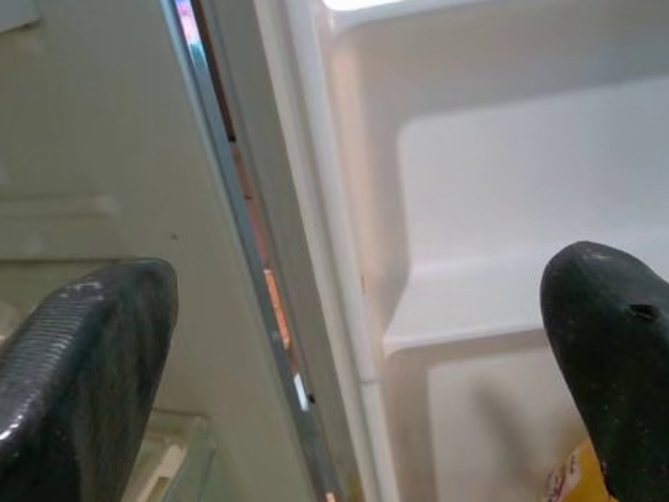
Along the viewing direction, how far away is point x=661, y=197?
39.3cm

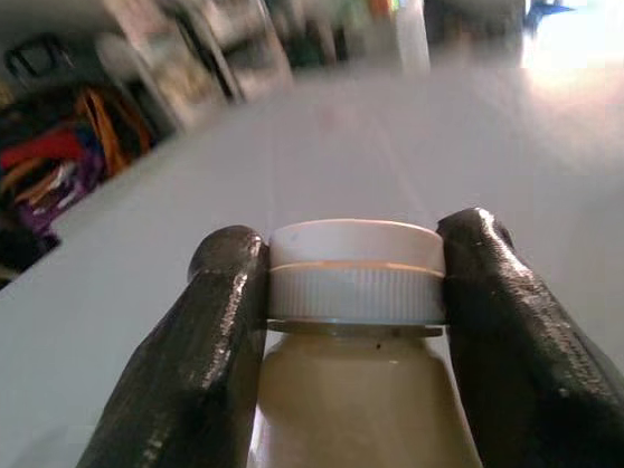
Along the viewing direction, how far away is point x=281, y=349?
8.7cm

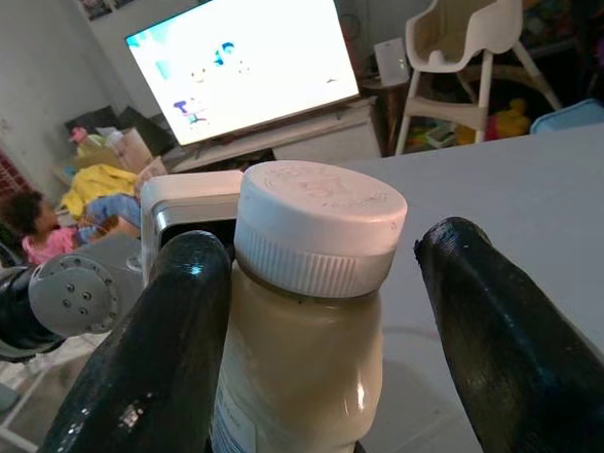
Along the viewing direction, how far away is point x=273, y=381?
8.9cm

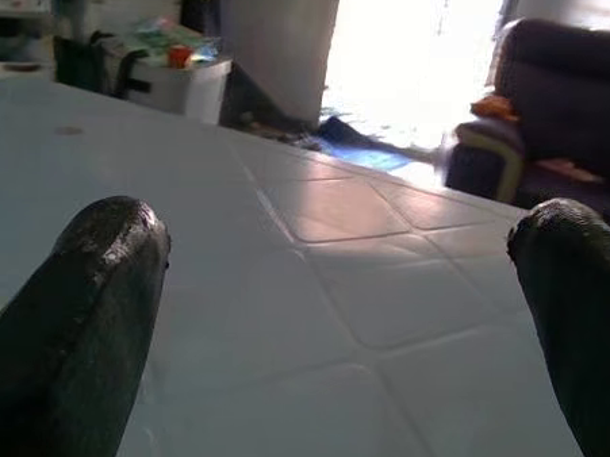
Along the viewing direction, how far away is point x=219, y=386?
22.4cm

